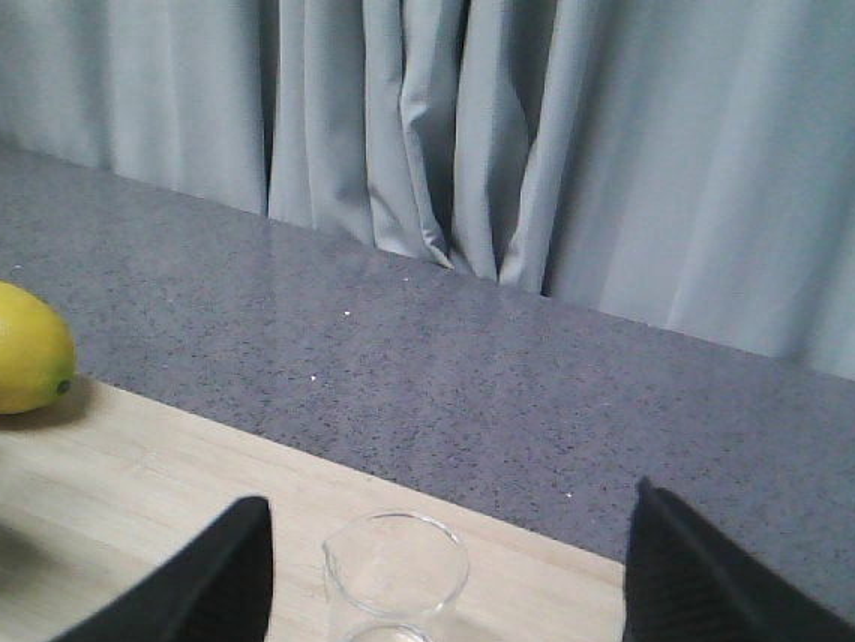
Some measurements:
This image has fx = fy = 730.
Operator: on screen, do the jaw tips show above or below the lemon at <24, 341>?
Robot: below
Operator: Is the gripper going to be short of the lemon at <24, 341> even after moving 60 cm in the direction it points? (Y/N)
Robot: N
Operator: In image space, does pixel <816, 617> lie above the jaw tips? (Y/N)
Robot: N
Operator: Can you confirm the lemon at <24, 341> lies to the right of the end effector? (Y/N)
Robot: N
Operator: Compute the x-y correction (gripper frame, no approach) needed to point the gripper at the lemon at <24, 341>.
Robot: 21.1 cm to the left, 5.5 cm down
